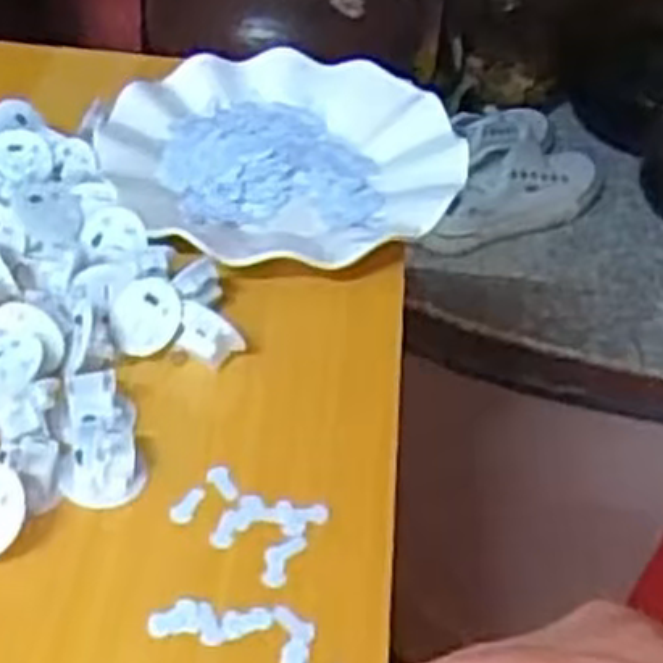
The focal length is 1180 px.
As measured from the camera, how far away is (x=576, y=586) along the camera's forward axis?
1182 mm

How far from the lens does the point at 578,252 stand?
4.292ft

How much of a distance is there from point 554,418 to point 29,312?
0.80 m

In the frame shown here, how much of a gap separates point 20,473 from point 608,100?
119.7cm

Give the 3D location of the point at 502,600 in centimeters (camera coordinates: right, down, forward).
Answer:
(16.4, 25.4, 117.7)

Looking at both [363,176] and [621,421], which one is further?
[621,421]

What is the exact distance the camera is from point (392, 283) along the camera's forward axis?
556mm

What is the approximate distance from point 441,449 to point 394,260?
660mm

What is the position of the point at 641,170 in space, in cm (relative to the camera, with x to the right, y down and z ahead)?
(37.1, -19.3, 140.2)

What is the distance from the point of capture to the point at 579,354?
47.02 inches

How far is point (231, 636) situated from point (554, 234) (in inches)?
38.20

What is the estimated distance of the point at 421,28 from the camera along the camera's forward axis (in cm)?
138.1

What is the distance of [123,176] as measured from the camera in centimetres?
57.5

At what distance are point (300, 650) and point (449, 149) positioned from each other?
0.29 m

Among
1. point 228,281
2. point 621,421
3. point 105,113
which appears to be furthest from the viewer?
point 621,421

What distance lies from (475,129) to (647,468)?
425 mm

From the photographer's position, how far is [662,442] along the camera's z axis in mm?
1205

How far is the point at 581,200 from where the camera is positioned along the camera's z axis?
4.391 ft

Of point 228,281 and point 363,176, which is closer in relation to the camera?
point 228,281

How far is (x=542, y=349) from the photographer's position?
47.23 inches

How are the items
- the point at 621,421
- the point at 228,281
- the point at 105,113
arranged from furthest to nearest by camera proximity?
the point at 621,421
the point at 105,113
the point at 228,281

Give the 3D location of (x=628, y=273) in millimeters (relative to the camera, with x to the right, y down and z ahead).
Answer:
(322, -64, 1286)
